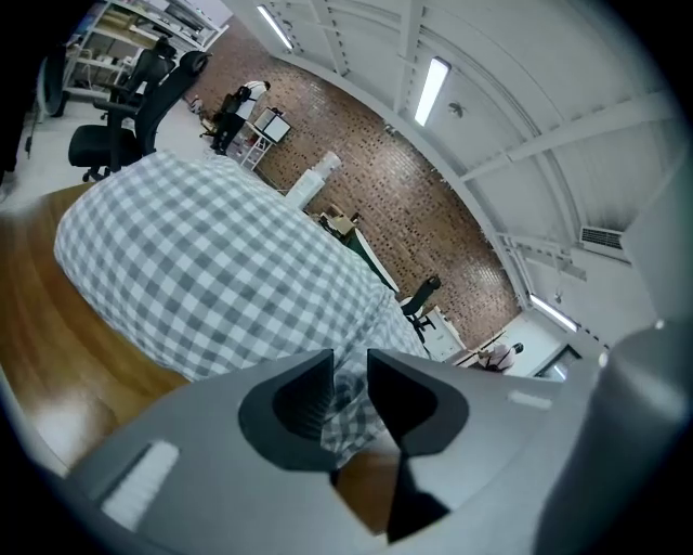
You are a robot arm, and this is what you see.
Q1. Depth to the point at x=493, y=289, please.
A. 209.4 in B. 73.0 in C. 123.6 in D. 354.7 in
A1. C

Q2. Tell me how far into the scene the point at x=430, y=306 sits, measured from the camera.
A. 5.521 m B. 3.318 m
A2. B

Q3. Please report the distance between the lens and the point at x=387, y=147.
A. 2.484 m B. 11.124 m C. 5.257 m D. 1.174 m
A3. A

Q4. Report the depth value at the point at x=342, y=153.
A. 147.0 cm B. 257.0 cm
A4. B

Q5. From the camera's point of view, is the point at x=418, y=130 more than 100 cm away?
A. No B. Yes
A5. B

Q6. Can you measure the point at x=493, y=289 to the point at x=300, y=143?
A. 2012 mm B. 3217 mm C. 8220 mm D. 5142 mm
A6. D

